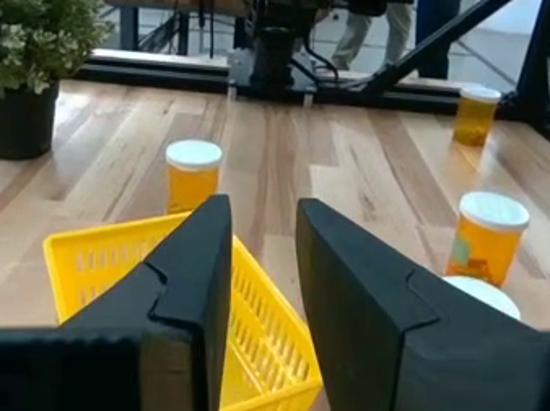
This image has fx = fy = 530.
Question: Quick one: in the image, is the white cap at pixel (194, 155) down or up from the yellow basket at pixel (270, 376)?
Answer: up

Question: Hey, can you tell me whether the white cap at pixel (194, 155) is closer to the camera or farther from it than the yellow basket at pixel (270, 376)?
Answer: farther

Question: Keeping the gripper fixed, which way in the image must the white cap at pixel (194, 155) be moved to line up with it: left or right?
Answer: right

